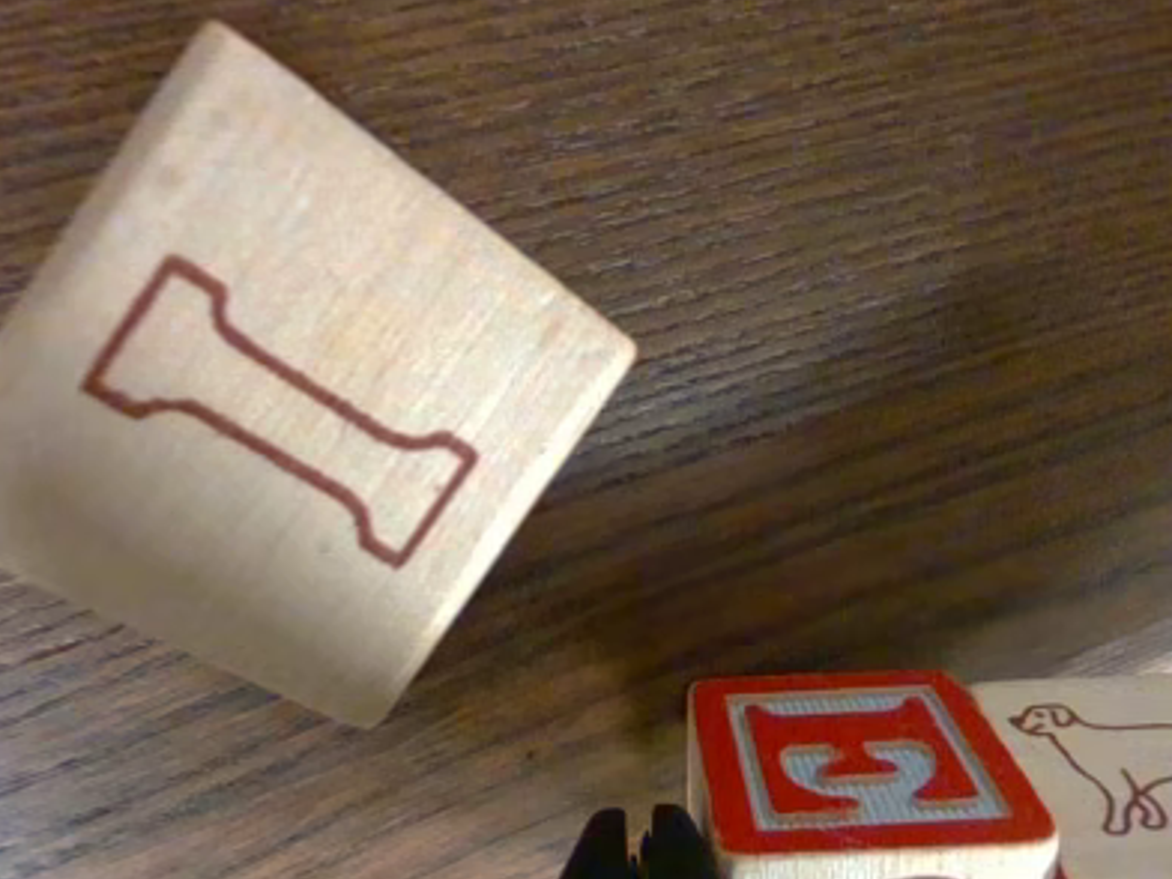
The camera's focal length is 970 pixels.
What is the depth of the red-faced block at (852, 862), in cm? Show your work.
True span ~ 2.8 cm
Edges: (722, 862), (1050, 862)
Span in pixels = 1050 - 722 = 328 px
Depth = focal length * true span / span in pixels = 970 * 2.8 / 328 = 8.3 cm
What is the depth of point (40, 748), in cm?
8.4
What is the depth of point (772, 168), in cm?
9.4
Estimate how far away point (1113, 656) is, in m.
0.135
